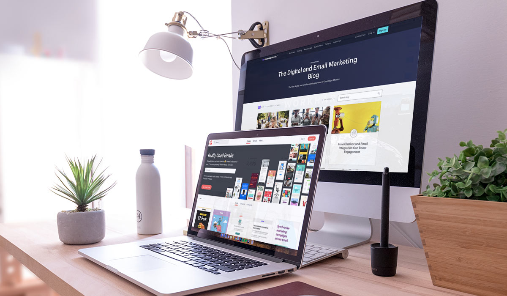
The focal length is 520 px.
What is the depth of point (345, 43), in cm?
118.9
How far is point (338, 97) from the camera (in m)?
1.174
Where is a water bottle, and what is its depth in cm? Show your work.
Position in the image: (148, 195)
Edges: (146, 149), (149, 233)
Span in the image = sqrt((149 - 146)^2 + (233 - 149)^2) = 84 px
True span: about 21.1 cm
Depth = focal length * true span / span in the image = 520 * 21.1 / 84 = 130.6 cm
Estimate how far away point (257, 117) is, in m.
1.335
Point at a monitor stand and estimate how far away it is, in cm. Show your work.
Position in the image: (339, 230)
Edges: (310, 229), (372, 231)
Span in the image = sqrt((372 - 310)^2 + (231 - 229)^2) = 62 px
True span: about 14.5 cm
Depth = focal length * true span / span in the image = 520 * 14.5 / 62 = 121.6 cm
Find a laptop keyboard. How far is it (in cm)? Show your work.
Position in the image: (203, 257)
Edges: (140, 245), (266, 264)
Span in the image = sqrt((266 - 140)^2 + (264 - 245)^2) = 127 px
True span: about 24.6 cm
Depth = focal length * true span / span in the image = 520 * 24.6 / 127 = 100.7 cm
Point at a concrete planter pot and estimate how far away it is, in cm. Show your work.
Position in the image: (81, 227)
Edges: (58, 228), (104, 225)
Span in the image = sqrt((104 - 58)^2 + (228 - 225)^2) = 46 px
True span: about 10.8 cm
Depth = focal length * true span / span in the image = 520 * 10.8 / 46 = 122.1 cm
